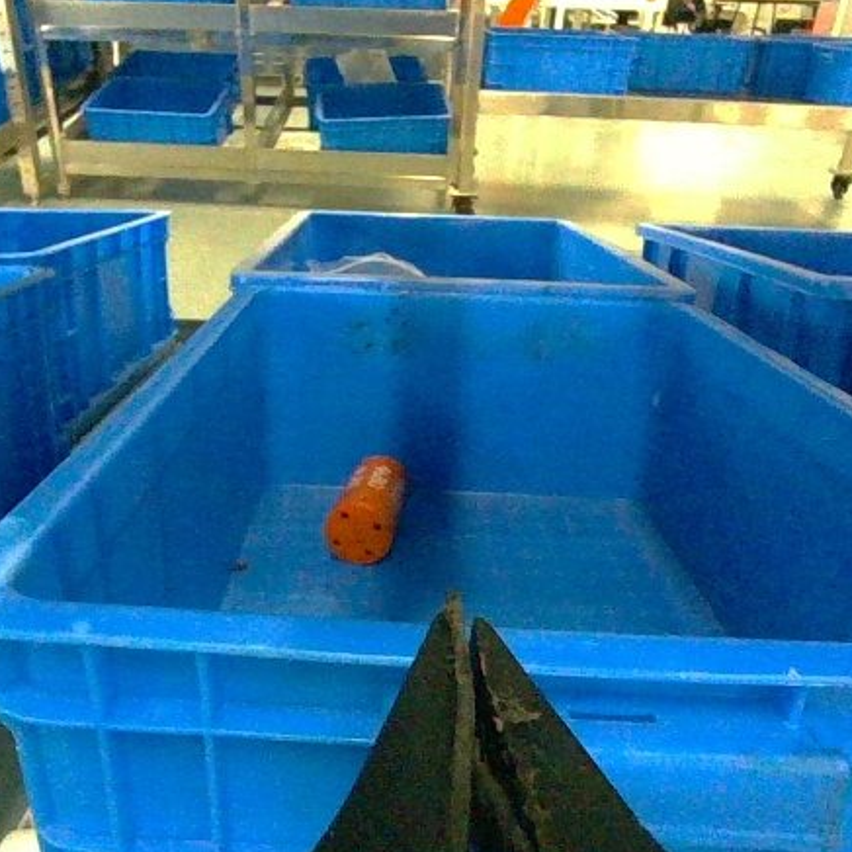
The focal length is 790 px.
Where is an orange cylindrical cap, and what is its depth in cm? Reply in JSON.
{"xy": [368, 507], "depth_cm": 49.9}
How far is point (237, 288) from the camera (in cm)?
57.7
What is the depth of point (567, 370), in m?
0.571
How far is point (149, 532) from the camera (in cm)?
31.4
